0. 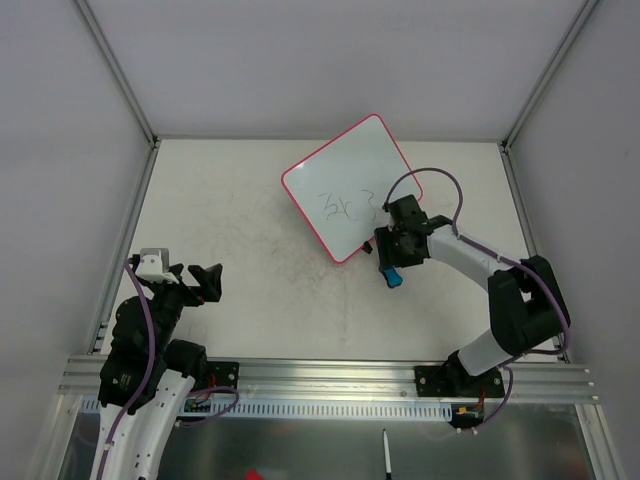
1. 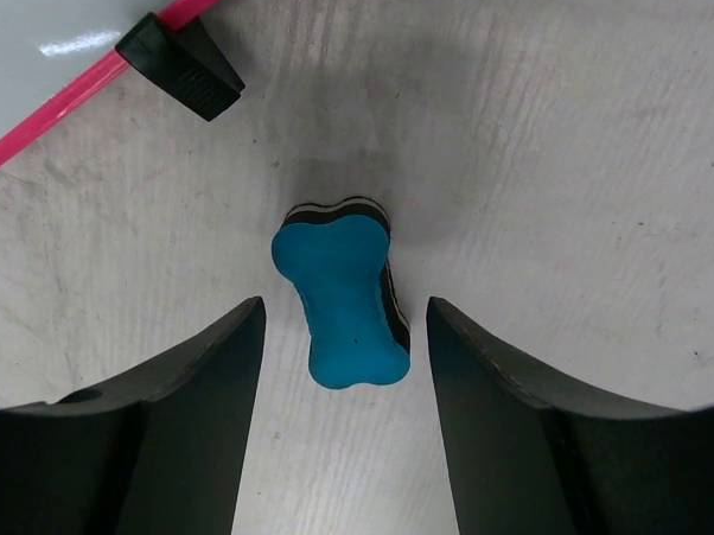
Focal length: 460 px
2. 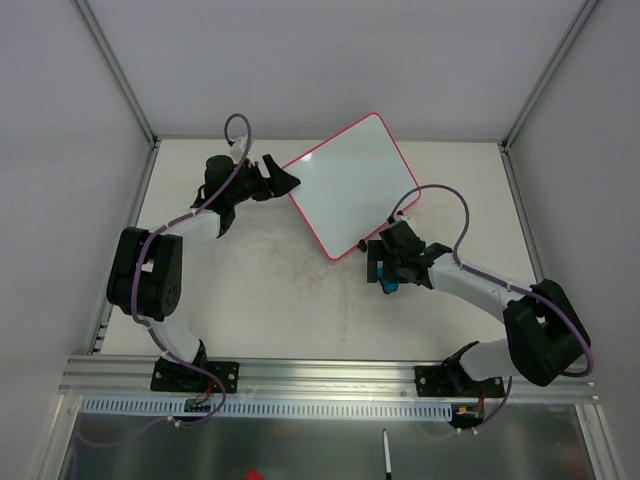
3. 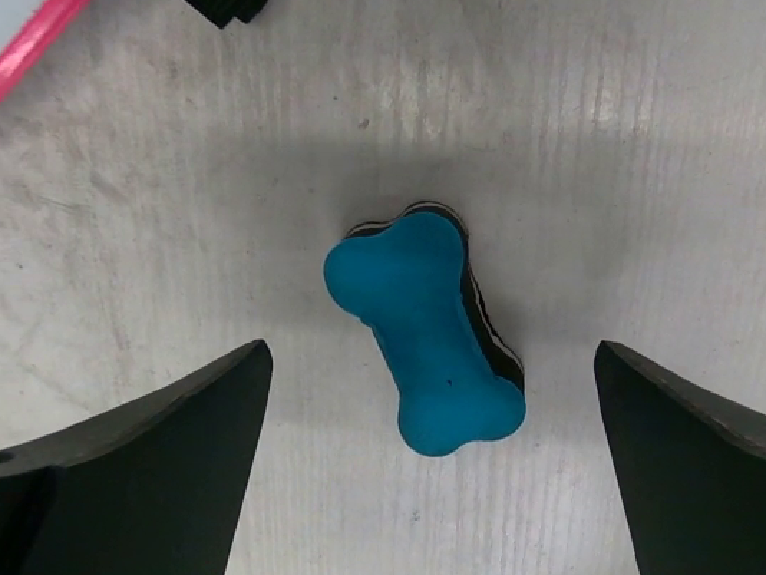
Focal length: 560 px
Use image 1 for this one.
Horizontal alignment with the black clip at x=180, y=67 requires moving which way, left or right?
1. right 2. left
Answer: 2
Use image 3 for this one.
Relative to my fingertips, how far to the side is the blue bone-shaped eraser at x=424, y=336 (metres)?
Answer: 0.002 m to the left
